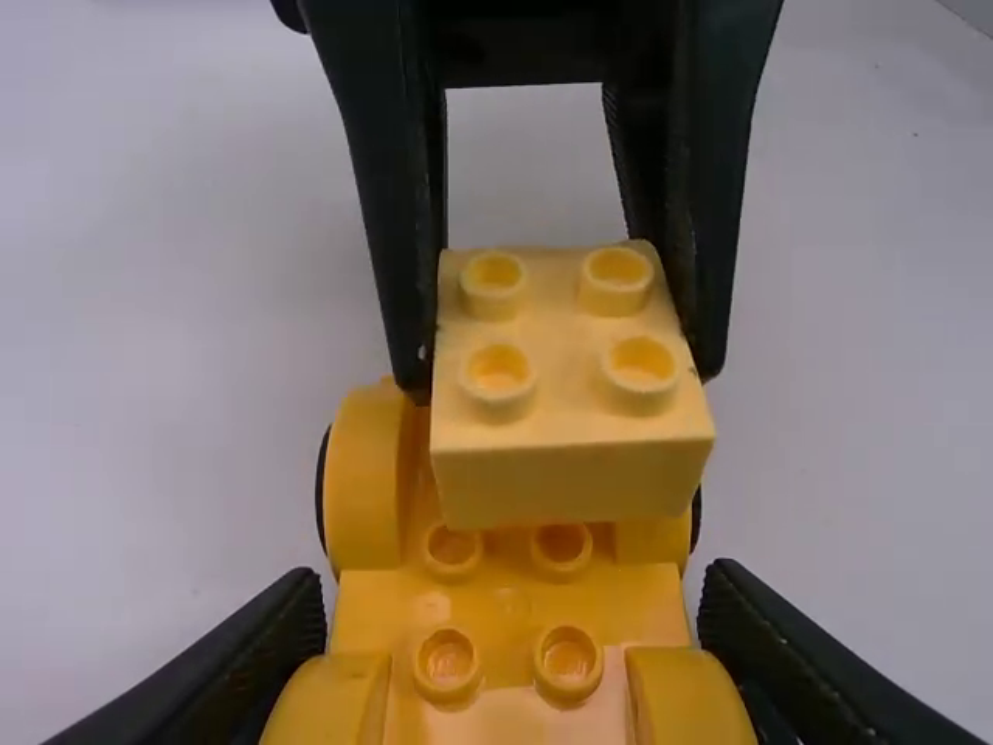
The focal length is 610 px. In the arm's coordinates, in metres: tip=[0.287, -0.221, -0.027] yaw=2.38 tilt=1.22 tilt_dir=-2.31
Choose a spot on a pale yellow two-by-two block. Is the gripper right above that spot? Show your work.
Pale yellow two-by-two block: at (574, 421)
Spot straight below the gripper: (512, 598)
Error right in the picture ≈ 0.010 m
Error up in the picture ≈ 0.005 m
Picture right, in the arm's axes = (cos(yaw), sin(yaw)) = (cos(2.38), sin(2.38)) = (-0.724, 0.690)
Picture up, in the arm's axes = (-sin(yaw), cos(yaw)) = (-0.690, -0.724)
Move = error right × picture right + error up × picture up = 0.010 × (-0.724, 0.690) + 0.005 × (-0.690, -0.724) = (-0.011, 0.003) m
New position = tip + move = (0.287, -0.221) + (-0.011, 0.003) = (0.276, -0.218) m
Distance to move = √((-0.011)² + 0.003²) = 0.011 m
Lined up (within 0.02 m)? 0.011 < 0.02, so yes
